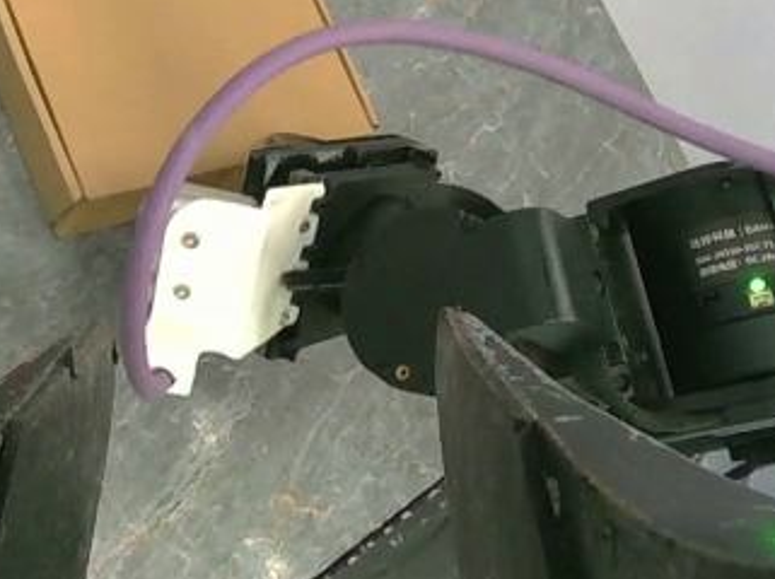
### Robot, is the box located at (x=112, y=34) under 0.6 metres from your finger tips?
Yep.

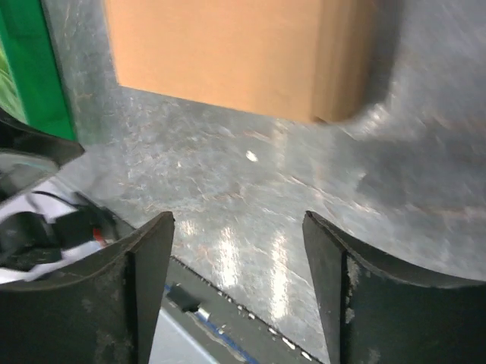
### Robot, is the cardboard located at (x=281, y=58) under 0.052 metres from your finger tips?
Nope.

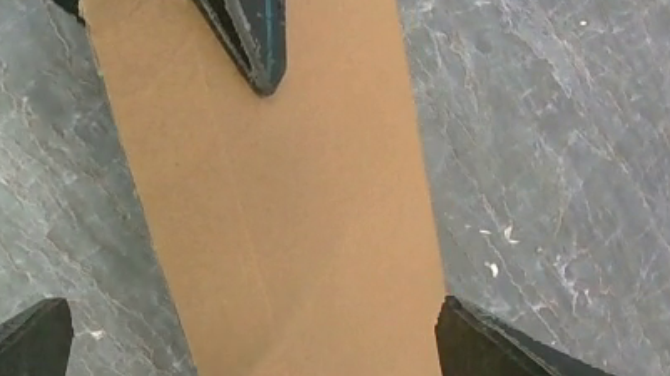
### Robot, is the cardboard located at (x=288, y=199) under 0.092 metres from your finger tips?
Yep.

